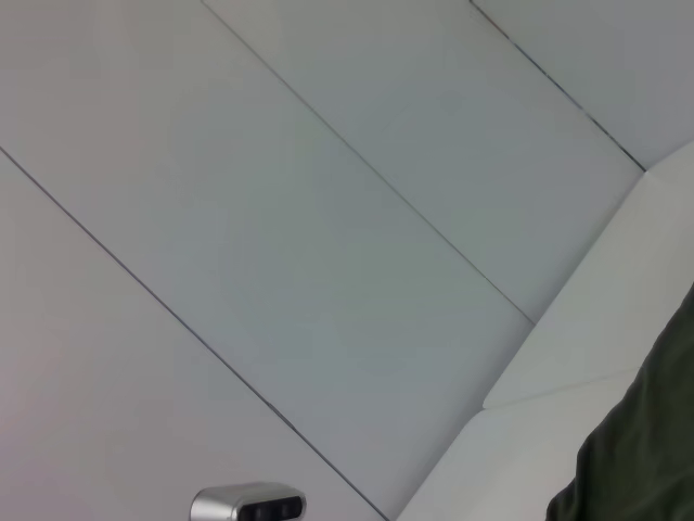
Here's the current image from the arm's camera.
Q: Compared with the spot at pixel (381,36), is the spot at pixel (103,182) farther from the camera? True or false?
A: False.
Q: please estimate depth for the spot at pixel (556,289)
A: 110.9 centimeters.
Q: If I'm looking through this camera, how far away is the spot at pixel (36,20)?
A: 96.7 centimeters.
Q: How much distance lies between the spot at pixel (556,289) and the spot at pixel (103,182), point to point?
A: 73.2 centimeters.
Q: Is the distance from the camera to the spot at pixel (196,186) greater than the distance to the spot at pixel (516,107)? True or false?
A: False.
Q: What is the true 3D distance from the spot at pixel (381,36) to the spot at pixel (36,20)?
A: 54.6 centimeters.
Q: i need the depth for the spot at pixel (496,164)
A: 114.8 centimeters.
